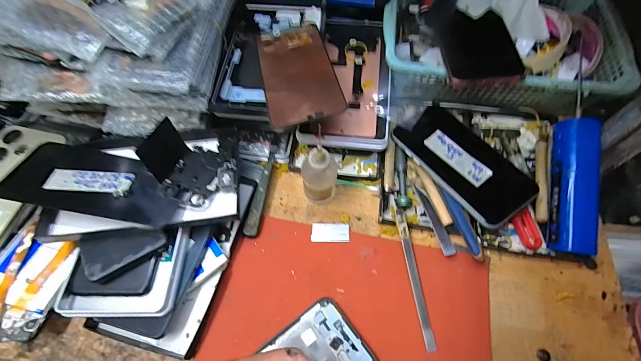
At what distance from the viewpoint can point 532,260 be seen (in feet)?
1.071

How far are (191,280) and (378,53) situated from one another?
32.7 centimetres

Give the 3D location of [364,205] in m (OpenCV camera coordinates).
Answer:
(0.049, 0.028, 0.357)

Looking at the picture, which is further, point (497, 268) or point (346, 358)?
point (497, 268)

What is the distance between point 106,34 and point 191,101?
84 millimetres

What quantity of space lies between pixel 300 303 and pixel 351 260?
0.212 ft

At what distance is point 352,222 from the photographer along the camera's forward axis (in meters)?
0.349

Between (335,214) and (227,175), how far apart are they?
4.76 inches

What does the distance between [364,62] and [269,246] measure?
24.3 centimetres

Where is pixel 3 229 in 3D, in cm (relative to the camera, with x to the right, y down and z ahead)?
(-31.1, 4.8, 31.6)

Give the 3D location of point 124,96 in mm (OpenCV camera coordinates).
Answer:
(-184, -79, 303)

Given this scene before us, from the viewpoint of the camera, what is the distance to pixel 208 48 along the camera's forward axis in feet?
1.019

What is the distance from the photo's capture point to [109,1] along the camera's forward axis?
27.1cm

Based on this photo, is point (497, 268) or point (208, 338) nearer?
point (208, 338)

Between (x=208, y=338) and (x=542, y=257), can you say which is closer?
(x=208, y=338)

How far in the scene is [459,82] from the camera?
329 millimetres

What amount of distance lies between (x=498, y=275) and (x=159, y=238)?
0.330m

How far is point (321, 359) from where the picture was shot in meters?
0.278

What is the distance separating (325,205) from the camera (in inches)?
14.11

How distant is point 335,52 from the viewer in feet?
1.283

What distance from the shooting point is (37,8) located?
0.898 feet
